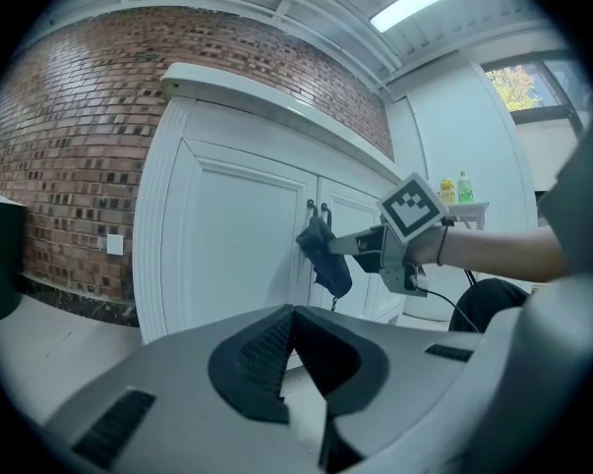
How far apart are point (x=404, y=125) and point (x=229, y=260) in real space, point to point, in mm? Approx. 2394 mm.
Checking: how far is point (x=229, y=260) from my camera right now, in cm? Approx. 25.6 cm.
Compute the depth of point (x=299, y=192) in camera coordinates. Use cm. Approx. 32.2 cm.
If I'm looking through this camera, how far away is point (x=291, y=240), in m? Approx. 0.320 m.
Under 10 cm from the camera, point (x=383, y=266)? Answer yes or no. No.
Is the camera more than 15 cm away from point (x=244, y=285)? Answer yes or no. Yes.
